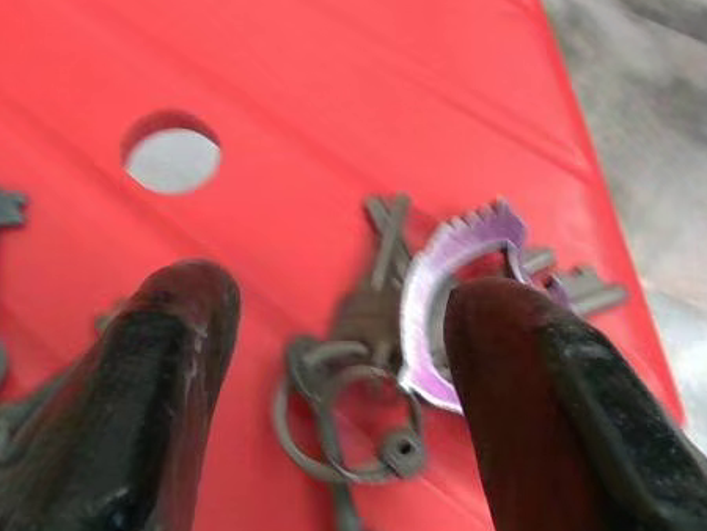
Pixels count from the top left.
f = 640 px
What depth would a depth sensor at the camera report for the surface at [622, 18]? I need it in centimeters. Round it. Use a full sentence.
The range from the camera to the surface at [622, 18] is 84 cm.
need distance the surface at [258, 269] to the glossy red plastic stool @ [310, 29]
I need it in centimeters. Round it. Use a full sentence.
Measured in 3D, the distance from the surface at [258, 269] to the glossy red plastic stool @ [310, 29] is 9 cm.
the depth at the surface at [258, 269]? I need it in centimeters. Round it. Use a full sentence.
The scene depth at the surface at [258, 269] is 17 cm.
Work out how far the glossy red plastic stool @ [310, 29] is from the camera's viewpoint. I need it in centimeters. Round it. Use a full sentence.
The camera sees the glossy red plastic stool @ [310, 29] at a depth of 22 cm.
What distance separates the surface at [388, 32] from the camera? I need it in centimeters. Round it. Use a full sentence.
The scene depth at the surface at [388, 32] is 22 cm.
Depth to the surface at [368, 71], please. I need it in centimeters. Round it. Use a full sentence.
By my estimate, the surface at [368, 71] is 21 cm from the camera.
